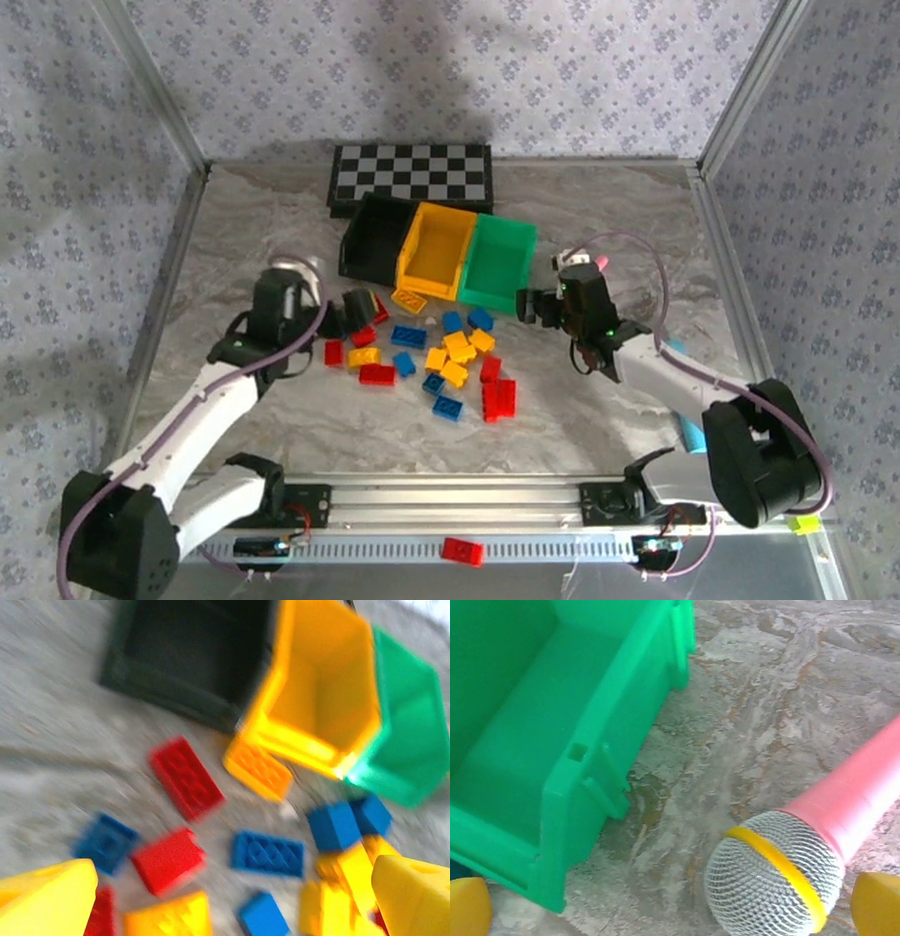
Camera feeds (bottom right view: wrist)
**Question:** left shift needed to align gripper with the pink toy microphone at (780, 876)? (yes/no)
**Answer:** no

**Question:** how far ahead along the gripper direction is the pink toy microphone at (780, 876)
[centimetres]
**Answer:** 2.8 centimetres

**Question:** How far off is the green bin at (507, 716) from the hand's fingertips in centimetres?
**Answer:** 18.4 centimetres

